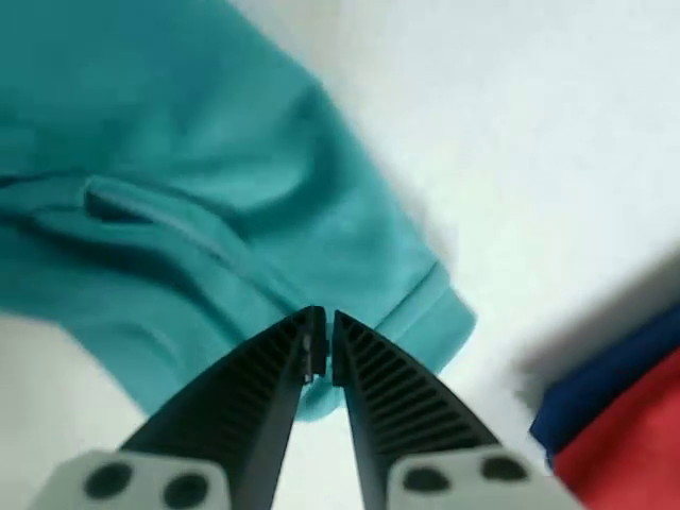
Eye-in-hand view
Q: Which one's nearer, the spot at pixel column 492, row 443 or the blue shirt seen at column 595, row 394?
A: The spot at pixel column 492, row 443
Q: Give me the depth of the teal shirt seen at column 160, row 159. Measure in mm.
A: 169 mm
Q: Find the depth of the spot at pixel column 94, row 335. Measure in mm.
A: 191 mm
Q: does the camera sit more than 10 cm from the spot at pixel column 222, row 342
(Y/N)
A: Y
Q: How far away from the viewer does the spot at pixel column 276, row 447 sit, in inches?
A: 3.9 in
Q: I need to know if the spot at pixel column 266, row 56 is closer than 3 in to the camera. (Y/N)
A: N
